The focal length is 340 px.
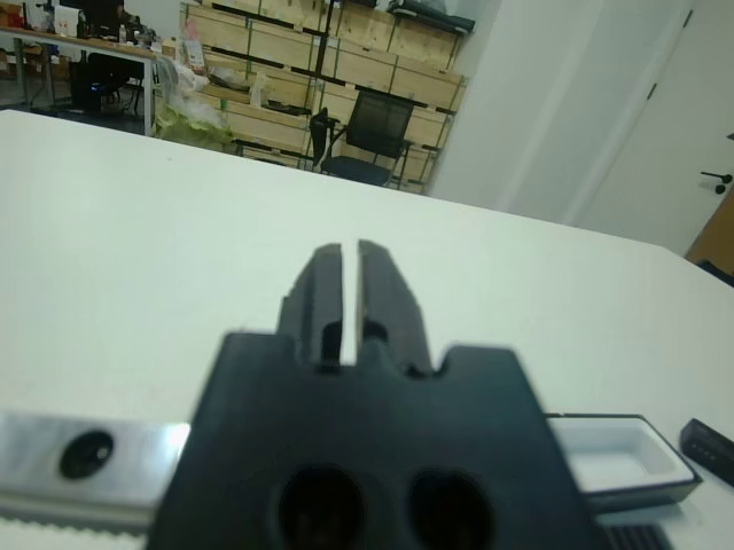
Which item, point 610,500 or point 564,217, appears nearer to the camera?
point 610,500

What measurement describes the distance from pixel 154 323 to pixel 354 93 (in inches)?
105.03

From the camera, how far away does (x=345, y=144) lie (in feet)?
8.292

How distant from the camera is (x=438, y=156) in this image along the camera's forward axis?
8.979ft

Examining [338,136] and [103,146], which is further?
[338,136]

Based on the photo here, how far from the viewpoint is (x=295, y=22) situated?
8.070 feet

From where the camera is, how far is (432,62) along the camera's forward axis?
2780mm

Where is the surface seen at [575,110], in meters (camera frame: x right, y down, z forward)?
(1.643, -1.199, 2.418)

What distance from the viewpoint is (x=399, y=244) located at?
43.6 centimetres

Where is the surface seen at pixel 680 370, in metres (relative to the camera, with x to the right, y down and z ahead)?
(0.328, 0.092, 0.324)

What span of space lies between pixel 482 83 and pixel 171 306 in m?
2.758

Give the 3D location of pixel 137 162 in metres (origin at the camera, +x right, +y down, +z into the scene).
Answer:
(-0.296, -0.162, 0.476)

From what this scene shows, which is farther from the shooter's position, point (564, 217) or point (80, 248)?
point (564, 217)

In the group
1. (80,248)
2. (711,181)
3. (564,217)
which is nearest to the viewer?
(80,248)

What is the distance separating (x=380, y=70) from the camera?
2.470m

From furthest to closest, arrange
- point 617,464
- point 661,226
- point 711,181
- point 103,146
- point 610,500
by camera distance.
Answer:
1. point 661,226
2. point 711,181
3. point 103,146
4. point 617,464
5. point 610,500

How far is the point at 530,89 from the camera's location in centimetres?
237.6

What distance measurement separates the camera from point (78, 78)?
9.370 feet

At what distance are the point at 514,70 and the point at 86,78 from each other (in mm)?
3448

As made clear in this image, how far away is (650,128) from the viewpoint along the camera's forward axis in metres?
2.348

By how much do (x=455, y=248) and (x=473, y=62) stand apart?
2592 mm

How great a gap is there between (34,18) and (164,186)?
10.323 feet

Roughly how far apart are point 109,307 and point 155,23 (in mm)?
3854
